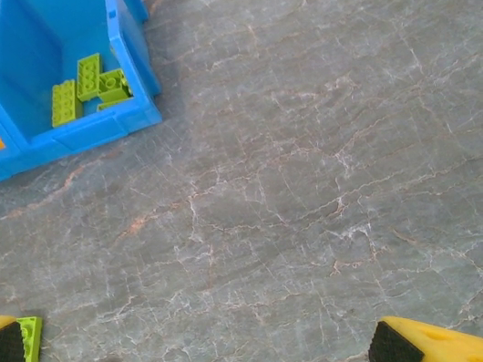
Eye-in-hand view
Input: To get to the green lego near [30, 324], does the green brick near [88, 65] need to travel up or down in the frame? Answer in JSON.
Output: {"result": "down"}
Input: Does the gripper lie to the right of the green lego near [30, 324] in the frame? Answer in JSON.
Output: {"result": true}
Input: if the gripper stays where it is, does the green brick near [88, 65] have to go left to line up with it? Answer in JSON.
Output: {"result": false}
